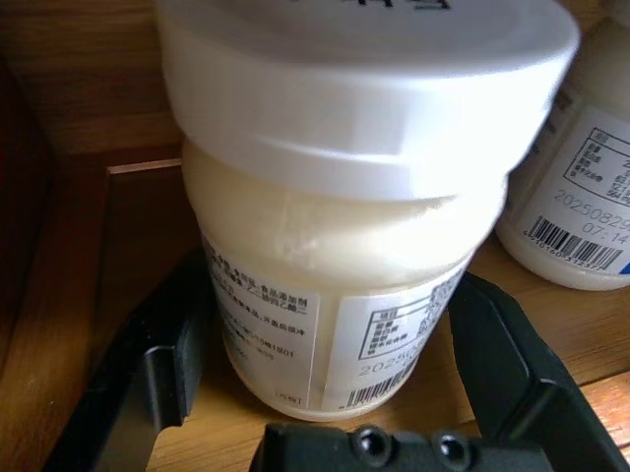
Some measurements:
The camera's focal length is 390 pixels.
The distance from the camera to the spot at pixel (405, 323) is 7 centimetres.
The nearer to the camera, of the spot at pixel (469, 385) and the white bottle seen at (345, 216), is the white bottle seen at (345, 216).
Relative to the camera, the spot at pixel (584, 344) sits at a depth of 12 centimetres.
